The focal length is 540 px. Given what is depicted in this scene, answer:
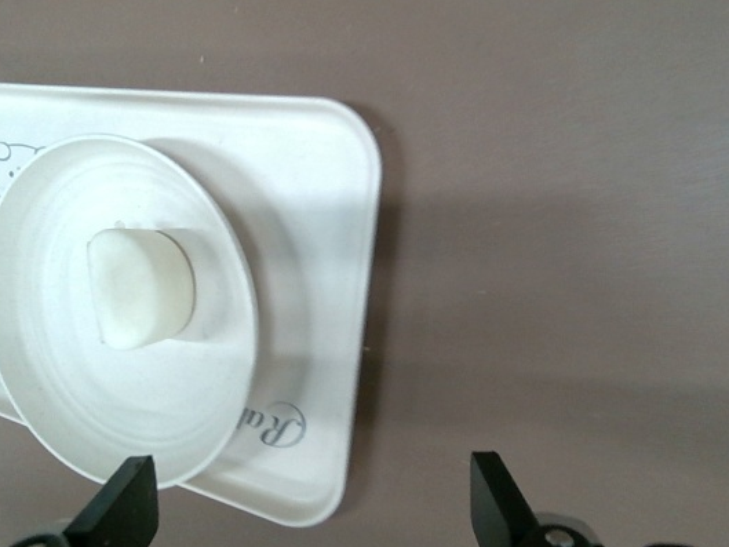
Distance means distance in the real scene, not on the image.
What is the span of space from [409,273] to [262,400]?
0.112 metres

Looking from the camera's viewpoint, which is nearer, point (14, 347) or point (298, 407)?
point (298, 407)

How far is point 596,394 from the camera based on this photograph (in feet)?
0.774

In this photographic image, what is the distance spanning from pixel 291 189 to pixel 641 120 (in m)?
0.160

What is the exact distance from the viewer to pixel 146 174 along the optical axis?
304 mm

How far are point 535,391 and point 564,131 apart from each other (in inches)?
4.55

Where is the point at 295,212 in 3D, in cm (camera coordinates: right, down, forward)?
(-3.5, -3.1, 27.3)

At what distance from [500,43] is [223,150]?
14.8 centimetres

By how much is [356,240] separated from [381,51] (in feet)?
0.295

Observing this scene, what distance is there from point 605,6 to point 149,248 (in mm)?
237

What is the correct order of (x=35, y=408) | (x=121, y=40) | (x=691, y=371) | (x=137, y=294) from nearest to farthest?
(x=691, y=371)
(x=137, y=294)
(x=121, y=40)
(x=35, y=408)

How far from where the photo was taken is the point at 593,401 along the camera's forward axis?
9.31 inches

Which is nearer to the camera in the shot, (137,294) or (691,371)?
(691,371)

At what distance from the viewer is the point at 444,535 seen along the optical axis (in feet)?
0.884

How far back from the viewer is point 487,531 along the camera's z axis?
5.21 inches

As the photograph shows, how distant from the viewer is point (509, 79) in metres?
0.231

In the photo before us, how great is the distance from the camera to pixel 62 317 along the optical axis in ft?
1.129

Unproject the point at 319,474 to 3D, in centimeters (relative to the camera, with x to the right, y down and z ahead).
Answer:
(-2.5, 10.8, 28.7)

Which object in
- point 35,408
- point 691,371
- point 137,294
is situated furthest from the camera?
point 35,408

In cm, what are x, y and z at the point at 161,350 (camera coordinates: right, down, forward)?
(-12.2, 4.6, 31.7)

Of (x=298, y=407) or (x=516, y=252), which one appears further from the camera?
(x=298, y=407)

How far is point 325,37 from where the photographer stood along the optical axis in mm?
258

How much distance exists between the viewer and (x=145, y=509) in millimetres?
140
